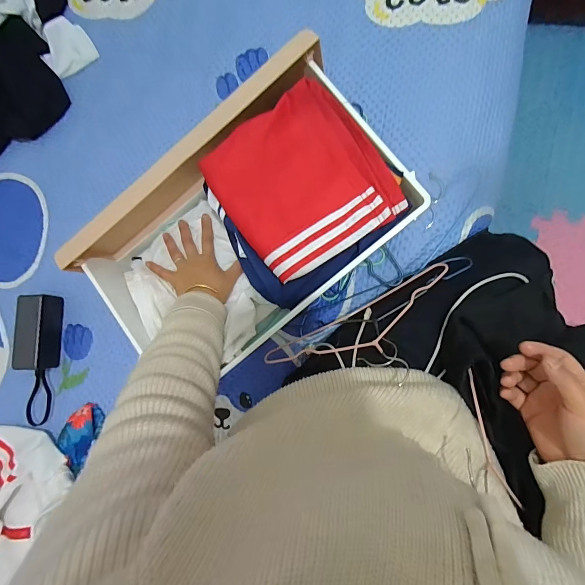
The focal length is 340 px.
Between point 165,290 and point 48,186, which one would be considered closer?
point 165,290

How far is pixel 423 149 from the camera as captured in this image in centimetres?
54.3

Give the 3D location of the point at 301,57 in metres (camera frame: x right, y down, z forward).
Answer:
(0.011, -0.309, 0.449)

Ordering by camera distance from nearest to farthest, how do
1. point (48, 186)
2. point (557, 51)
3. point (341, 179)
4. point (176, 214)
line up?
point (341, 179) → point (176, 214) → point (48, 186) → point (557, 51)

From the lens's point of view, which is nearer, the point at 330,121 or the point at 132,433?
the point at 132,433

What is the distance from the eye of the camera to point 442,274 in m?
0.476

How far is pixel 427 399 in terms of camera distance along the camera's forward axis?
357mm

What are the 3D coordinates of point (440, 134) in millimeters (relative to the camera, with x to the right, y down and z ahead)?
(235, -250, 542)

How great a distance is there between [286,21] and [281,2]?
0.106ft

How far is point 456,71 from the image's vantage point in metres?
0.541

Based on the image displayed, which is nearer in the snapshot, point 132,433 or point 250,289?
point 132,433

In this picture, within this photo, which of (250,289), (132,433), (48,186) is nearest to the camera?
(132,433)

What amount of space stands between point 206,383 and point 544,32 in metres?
1.265

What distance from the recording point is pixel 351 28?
0.577 metres

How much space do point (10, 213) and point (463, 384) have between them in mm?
808

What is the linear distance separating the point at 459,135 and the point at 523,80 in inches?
25.46

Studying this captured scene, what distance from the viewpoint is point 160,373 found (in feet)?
1.208

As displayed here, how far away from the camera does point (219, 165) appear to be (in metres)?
0.461

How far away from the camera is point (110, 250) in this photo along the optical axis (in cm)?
56.5

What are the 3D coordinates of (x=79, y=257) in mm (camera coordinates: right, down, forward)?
(-306, -50, 492)

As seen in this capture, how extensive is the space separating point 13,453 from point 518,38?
109.6cm

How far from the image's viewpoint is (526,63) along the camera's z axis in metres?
0.938

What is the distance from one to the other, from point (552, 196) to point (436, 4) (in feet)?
2.132
